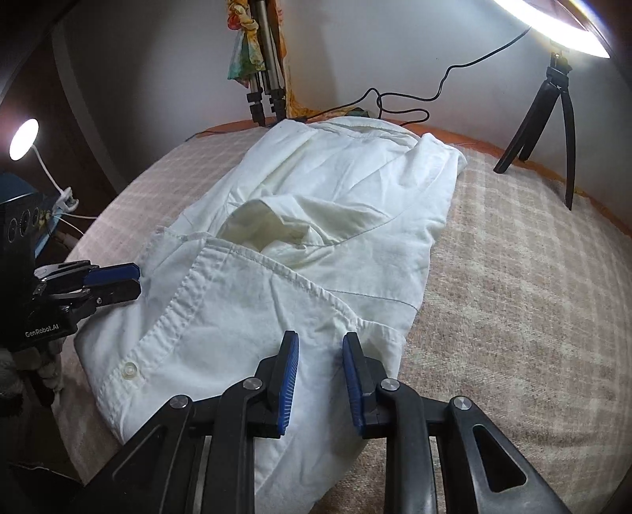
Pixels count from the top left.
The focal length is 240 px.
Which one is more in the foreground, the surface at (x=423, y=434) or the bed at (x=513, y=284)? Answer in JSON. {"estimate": "surface at (x=423, y=434)"}
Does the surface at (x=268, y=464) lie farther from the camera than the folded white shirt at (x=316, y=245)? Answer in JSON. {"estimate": false}
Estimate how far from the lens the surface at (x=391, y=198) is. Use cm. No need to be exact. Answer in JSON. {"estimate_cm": 18}
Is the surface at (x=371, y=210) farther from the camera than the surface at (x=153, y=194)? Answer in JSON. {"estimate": false}
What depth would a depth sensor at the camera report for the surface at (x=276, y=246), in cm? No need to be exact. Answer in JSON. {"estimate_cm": 16}
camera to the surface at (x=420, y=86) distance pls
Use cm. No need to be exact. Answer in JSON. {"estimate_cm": 29}
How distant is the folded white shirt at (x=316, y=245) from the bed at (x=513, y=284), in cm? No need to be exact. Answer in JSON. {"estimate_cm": 15}
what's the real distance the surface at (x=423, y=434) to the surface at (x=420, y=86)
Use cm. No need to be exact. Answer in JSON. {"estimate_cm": 45}
